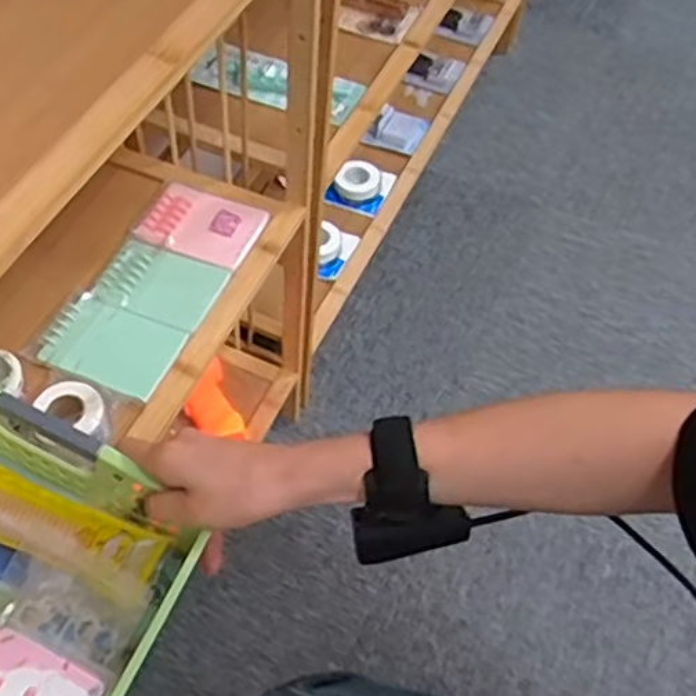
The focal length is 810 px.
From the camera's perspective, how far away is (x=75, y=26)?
0.46 m

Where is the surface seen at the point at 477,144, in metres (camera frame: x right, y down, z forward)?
(0.227, -0.368, 1.493)

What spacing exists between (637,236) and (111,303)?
0.96m

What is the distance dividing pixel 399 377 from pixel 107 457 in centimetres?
69.1

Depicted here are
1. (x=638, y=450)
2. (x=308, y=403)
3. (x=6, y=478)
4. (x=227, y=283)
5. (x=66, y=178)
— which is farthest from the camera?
(x=308, y=403)

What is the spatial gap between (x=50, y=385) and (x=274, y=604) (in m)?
0.45

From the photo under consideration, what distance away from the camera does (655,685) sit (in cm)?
94.1

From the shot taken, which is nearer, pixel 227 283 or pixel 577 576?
pixel 227 283

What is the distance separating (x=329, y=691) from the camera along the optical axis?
1.634 feet

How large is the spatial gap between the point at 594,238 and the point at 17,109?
3.608 feet

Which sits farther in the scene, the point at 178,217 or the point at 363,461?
the point at 178,217

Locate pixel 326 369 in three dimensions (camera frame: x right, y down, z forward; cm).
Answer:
(-3.3, 3.0, 114.4)

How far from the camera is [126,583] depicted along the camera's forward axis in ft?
1.61

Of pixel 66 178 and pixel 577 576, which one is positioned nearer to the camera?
pixel 66 178

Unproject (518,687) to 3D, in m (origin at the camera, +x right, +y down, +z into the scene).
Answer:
(0.182, 0.371, 0.924)

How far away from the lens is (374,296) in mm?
1244

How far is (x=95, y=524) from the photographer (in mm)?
526

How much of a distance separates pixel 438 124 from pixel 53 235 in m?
0.82

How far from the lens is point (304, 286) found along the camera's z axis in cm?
88.1

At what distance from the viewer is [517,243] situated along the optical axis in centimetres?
133.1

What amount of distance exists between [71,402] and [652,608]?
736mm

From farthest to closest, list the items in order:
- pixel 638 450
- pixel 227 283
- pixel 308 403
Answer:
pixel 308 403
pixel 227 283
pixel 638 450

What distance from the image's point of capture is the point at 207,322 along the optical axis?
26.37 inches
